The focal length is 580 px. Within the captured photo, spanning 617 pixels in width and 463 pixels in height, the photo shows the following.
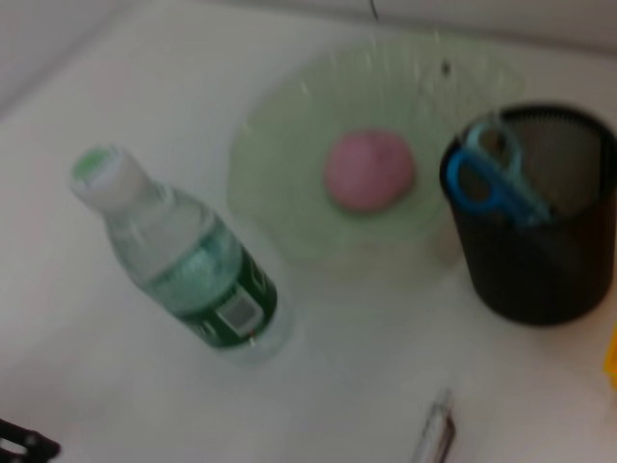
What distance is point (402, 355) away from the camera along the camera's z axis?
13.94 inches

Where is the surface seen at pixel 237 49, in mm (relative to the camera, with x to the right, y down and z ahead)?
(-86, -205, 655)

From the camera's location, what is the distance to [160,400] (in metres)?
0.394

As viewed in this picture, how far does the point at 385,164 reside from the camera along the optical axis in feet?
1.327

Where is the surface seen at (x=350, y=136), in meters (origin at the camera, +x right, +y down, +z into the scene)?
(0.026, -0.069, 0.420)

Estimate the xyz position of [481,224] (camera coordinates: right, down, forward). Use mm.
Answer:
(79, -4, 276)

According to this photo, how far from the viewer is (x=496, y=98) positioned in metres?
0.455

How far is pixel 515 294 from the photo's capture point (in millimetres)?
315

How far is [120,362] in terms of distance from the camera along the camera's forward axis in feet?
1.405

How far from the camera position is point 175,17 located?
0.763m

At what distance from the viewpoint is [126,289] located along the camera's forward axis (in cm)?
47.4

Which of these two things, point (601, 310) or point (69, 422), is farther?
point (69, 422)

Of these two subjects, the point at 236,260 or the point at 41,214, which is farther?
the point at 41,214

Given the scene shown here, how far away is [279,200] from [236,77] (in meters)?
0.223

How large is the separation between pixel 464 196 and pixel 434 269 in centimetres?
10.6

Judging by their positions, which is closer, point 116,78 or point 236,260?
point 236,260

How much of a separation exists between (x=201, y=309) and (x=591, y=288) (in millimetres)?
211

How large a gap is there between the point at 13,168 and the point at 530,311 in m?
0.577

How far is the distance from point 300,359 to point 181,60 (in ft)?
1.452

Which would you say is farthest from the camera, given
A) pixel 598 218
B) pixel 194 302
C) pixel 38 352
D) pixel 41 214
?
pixel 41 214

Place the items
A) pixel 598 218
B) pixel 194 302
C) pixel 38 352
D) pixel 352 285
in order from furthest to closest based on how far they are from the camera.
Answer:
1. pixel 38 352
2. pixel 352 285
3. pixel 194 302
4. pixel 598 218

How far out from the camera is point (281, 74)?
59.4cm

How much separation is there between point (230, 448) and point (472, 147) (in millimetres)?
225
